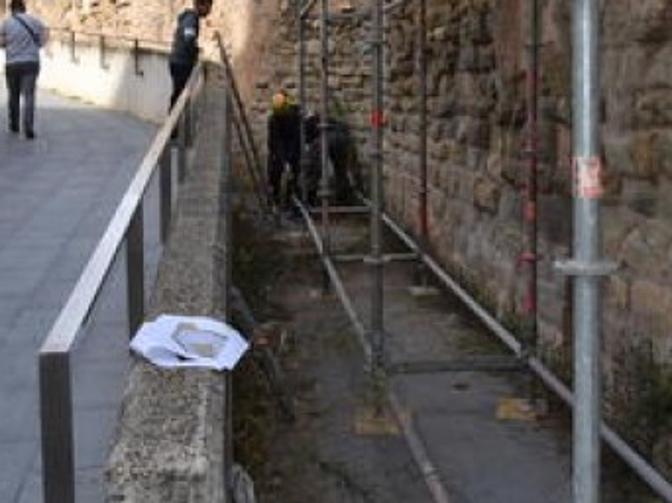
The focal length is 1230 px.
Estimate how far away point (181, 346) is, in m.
3.045
